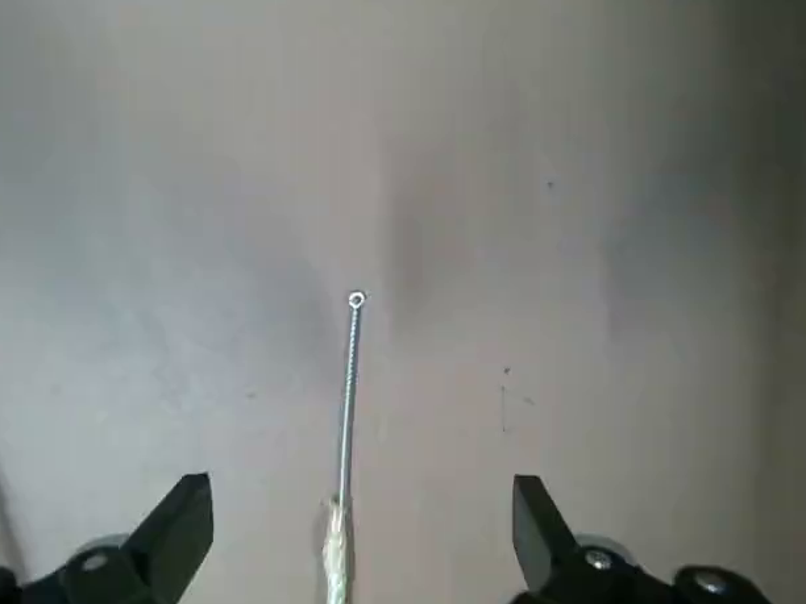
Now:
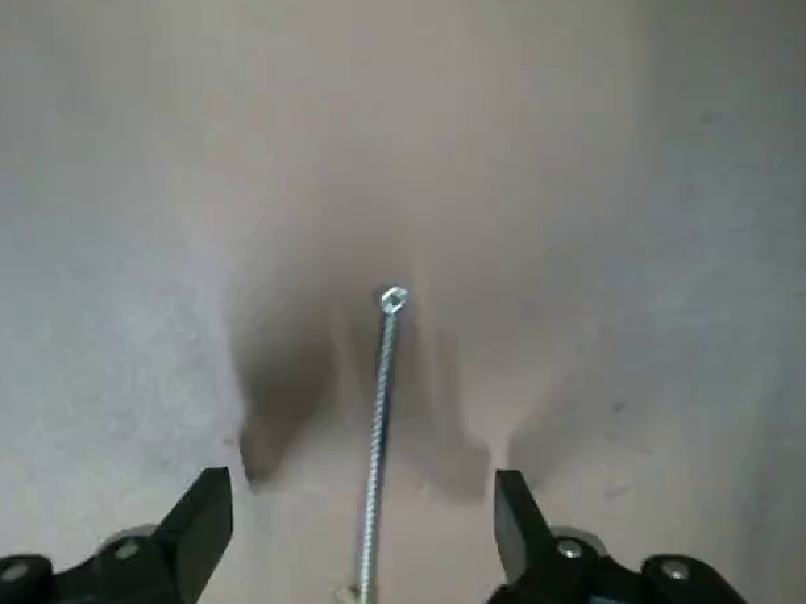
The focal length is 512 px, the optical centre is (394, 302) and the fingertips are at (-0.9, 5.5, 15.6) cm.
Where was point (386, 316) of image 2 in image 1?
[353, 309]
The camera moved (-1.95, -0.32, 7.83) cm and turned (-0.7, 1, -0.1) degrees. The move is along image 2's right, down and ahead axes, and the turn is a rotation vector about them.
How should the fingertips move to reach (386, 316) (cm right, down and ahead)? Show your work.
In image 1: (353, 309)
Lens distortion: small
Without the rotation = (353, 309) rotated by (0.7, -1, 0.1) degrees = (344, 303)
Parallax in x = 344 - 386 = -42 px
Pixels from centre = 344 - 394 = -50 px
Depth = (focal length × move right - pixels from centre × move ahead) / parallax = (512 × (-1.95) - (-50) × 7.83) / (-42) = (-998.4 - (-391.5)) / (-42) = -606.9 / (-42) = 14.4 cm
Right of the camera = (x - centre x) × depth / focal length = (386 - 394) × 14.4 / 512 = -0.2 cm
Down from the camera = (y - centre y) × depth / focal length = (316 - 302) × 14.4 / 512 = 0.4 cm
From the fingertips = (right, down, depth) - fingertips = (-0.2, 0.4, 14.4) - (-0.9, 5.5, 15.6) = (0.7, -5.1, -1.2) cm
If I closed now, would that point be between the fingertips? no
